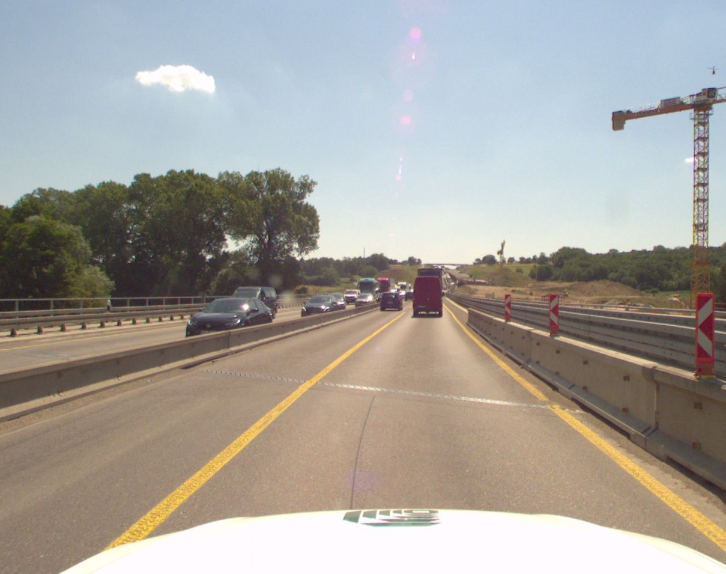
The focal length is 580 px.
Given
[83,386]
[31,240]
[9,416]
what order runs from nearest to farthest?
1. [9,416]
2. [83,386]
3. [31,240]

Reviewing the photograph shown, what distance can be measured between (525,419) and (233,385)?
4.93 meters

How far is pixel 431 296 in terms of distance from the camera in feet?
122

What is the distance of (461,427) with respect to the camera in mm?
6550

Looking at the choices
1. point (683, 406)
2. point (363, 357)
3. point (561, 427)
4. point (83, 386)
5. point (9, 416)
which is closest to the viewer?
point (683, 406)

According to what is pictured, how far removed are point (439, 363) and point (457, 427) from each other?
610 centimetres

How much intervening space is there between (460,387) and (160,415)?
453 centimetres

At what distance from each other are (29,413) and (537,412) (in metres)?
6.29

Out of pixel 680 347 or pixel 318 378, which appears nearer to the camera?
pixel 680 347

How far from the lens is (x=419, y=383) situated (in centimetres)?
976

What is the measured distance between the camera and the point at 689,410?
16.0ft

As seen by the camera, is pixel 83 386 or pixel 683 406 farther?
pixel 83 386

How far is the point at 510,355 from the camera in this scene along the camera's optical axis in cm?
1357

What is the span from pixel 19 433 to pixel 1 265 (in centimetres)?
8648

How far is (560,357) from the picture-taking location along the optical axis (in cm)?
917

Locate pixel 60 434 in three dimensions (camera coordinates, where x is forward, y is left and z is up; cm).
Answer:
(644, 327, -158)

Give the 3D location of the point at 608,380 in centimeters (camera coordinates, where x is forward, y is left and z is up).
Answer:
(690, -296, -112)

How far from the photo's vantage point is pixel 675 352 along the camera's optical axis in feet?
23.5

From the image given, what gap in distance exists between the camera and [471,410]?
7360 mm

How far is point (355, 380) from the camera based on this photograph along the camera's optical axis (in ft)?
33.8

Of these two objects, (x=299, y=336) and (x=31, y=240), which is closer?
(x=299, y=336)

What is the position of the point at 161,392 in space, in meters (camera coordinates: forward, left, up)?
(8.93, 3.02, -1.59)

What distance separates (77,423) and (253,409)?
207cm
